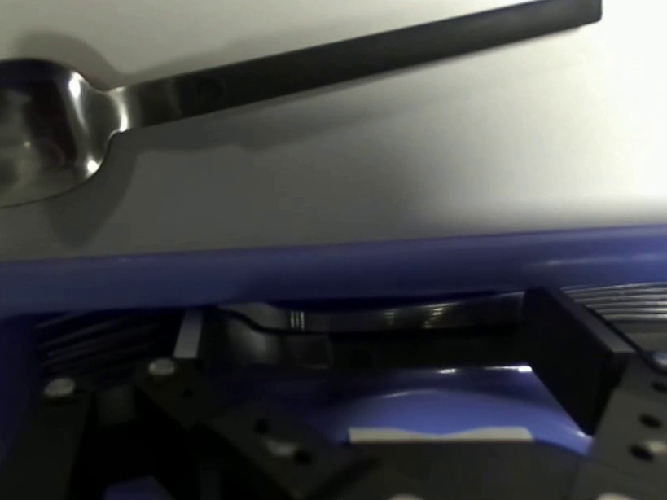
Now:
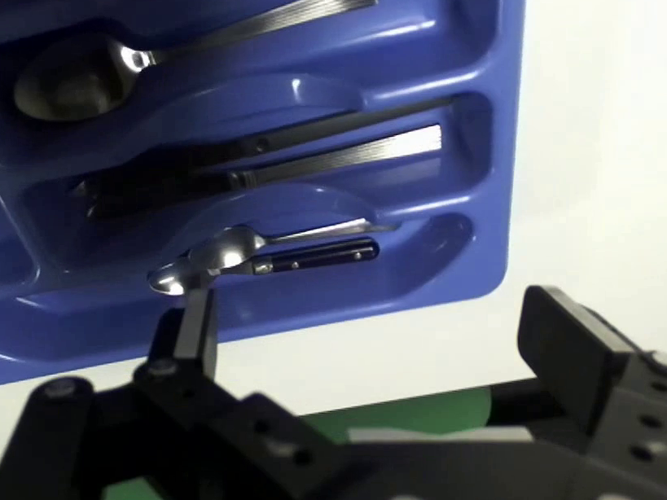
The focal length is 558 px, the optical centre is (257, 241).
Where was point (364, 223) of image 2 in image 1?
out of view
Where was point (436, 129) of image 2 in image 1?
out of view
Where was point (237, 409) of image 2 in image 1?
on the gripper
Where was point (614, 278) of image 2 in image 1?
out of view
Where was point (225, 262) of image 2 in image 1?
out of view
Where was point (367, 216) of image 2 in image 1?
out of view
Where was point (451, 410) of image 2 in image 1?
out of view
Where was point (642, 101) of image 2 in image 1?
out of view
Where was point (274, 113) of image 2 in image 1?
out of view
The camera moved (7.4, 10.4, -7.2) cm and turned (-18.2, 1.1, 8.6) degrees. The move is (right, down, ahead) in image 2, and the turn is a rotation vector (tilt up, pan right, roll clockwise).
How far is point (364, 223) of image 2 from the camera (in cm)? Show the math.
In image 1: out of view, so can't triangulate
Depth ~ 33.7 cm
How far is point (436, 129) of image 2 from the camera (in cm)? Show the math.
In image 1: out of view, so can't triangulate
Depth ~ 30.8 cm
